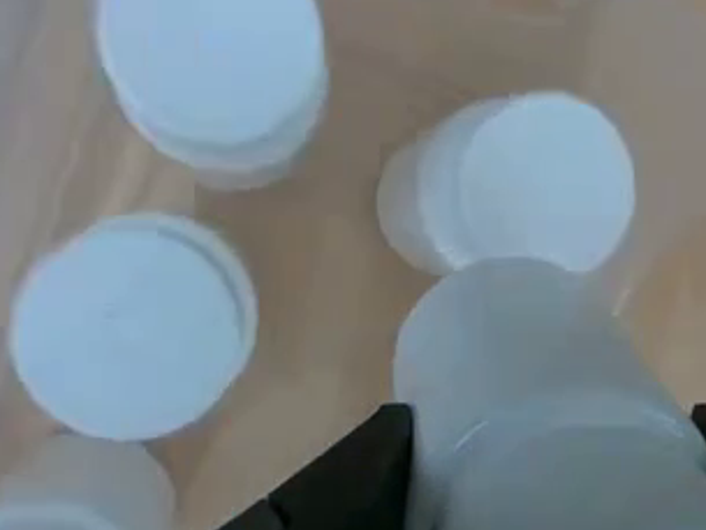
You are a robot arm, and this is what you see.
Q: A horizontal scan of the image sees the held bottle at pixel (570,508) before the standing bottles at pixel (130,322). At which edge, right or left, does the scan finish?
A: left
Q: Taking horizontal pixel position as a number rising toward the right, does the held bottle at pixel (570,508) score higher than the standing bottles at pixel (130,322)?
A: yes
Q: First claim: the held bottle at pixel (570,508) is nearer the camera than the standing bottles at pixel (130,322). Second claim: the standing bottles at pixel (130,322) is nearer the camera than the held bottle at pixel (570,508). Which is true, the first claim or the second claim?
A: the first claim
